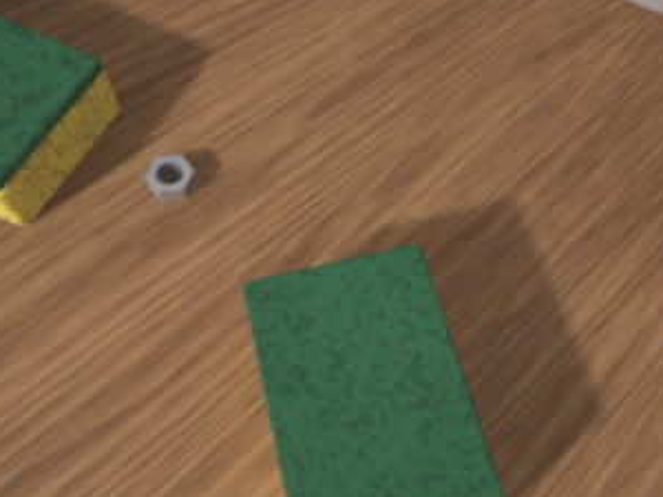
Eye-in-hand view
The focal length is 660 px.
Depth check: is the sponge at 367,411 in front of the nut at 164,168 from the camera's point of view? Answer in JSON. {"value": true}
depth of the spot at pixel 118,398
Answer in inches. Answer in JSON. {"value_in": 9.5}
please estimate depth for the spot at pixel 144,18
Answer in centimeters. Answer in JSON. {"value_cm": 31.2}
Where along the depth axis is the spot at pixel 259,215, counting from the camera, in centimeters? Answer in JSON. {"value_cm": 27.1}
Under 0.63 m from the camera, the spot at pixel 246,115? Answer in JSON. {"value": true}
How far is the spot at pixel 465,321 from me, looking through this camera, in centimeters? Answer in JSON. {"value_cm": 25.4}
